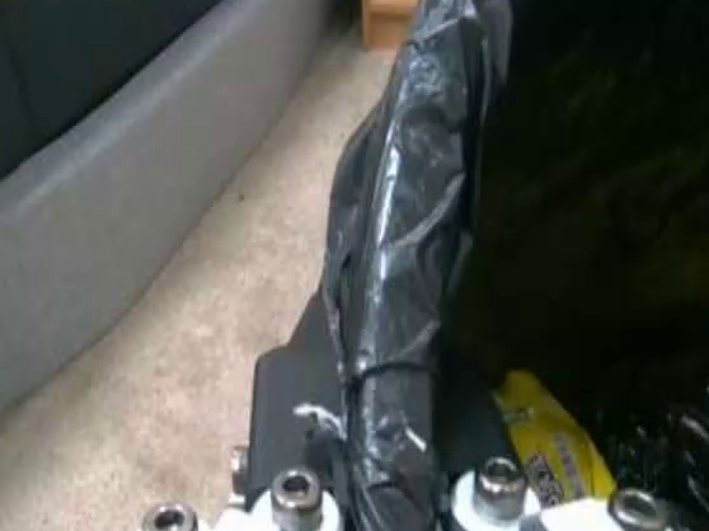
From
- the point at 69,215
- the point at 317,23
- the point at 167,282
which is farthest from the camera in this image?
the point at 317,23

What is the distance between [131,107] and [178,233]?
156 mm

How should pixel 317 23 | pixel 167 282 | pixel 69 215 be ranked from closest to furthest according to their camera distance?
1. pixel 69 215
2. pixel 167 282
3. pixel 317 23

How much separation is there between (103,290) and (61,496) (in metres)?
0.196

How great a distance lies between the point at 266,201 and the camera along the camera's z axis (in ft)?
2.838

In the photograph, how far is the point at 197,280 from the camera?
0.753 metres

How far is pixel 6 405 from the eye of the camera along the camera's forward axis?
1.989 ft

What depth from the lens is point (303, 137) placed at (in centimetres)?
97.4

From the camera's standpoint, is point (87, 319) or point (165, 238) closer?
point (87, 319)

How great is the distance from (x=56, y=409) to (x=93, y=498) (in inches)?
4.59

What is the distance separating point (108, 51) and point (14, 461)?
335 millimetres

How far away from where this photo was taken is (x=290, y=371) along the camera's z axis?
0.120 metres

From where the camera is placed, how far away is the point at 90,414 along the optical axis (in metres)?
0.606

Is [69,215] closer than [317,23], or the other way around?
[69,215]

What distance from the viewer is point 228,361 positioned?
2.147 ft

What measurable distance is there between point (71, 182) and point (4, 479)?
23.0 centimetres

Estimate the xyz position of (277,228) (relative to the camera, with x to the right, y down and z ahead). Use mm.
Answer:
(-102, -36, 818)

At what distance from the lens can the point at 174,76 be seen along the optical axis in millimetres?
723

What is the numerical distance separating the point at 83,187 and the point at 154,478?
0.778 feet

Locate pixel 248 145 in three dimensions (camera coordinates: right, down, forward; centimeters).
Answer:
(-15.9, -13.2, 92.3)

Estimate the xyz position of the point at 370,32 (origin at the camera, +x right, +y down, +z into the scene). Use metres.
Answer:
(0.025, -0.314, 1.171)

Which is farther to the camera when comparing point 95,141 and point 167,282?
point 167,282

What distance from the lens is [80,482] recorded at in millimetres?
548
